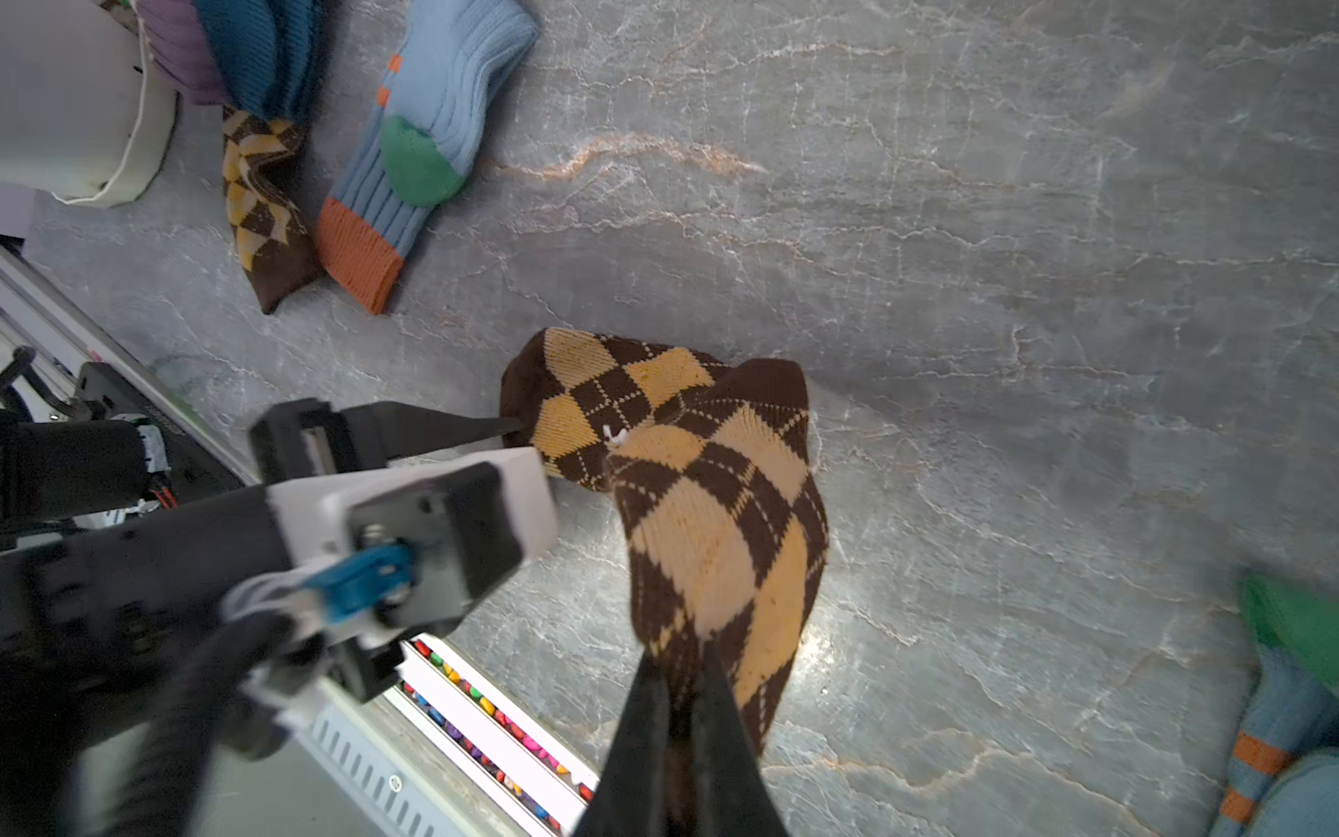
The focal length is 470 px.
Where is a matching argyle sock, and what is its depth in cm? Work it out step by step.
Pixel: (265, 217)
Edges: (257, 117), (283, 298)
Apparent size = sqrt((283 - 257)**2 + (298 - 117)**2) = 183 px
Physical size ~ 11.2 cm
Depth = focal length * physical size / apparent size = 470 * 11.2 / 183 = 28.8 cm
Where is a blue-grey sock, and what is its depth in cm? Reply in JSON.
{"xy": [413, 166], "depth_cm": 26.3}
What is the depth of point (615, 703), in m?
0.250
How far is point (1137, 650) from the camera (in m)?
0.183
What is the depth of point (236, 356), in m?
0.333
